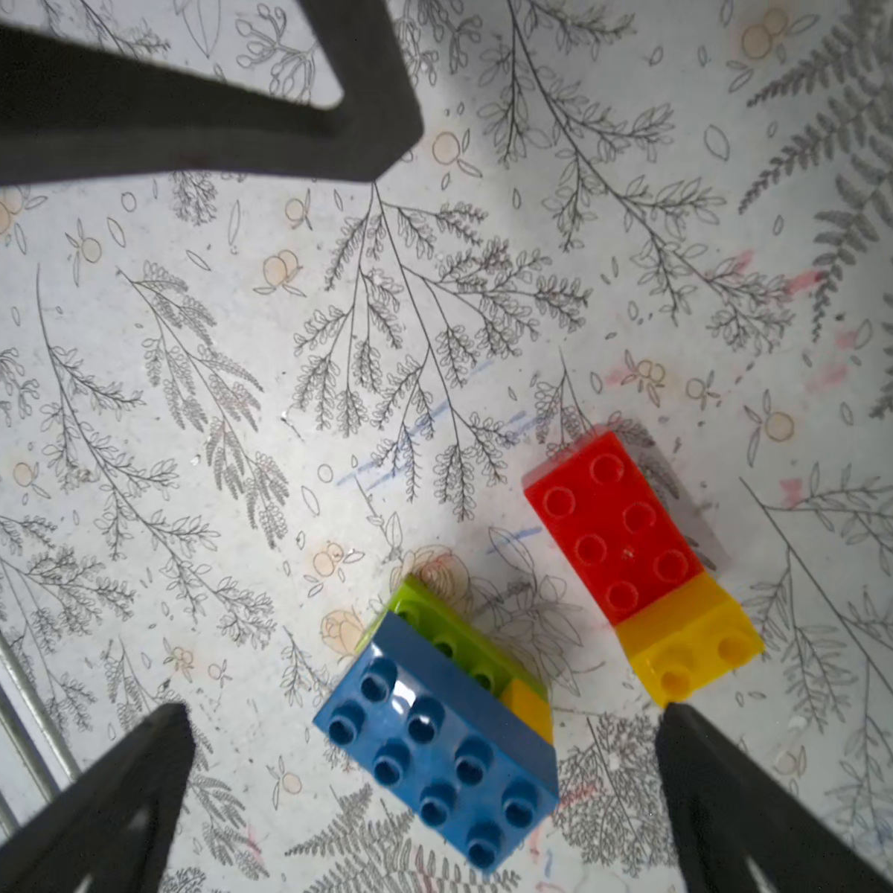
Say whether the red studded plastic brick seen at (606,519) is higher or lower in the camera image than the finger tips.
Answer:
Higher
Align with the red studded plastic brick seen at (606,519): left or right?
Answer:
right
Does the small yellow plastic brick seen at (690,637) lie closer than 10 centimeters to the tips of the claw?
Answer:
Yes
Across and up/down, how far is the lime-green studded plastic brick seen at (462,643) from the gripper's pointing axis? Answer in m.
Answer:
right: 0.012 / down: 0.045
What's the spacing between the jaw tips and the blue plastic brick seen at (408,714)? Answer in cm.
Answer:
4.4
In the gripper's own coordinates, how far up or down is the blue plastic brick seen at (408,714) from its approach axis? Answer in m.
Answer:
down: 0.033
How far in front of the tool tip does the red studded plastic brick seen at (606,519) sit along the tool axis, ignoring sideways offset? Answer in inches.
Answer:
2.5
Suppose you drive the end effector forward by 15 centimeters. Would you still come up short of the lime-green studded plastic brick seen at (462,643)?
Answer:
No
